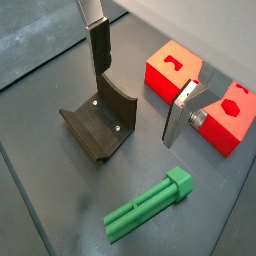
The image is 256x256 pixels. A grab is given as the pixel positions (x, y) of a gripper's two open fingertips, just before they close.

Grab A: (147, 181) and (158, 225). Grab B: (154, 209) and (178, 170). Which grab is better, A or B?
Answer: A

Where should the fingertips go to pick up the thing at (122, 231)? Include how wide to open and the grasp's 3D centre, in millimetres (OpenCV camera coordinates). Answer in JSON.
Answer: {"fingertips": [[140, 187], [154, 225]], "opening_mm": 52, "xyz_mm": [38, 100, 266]}

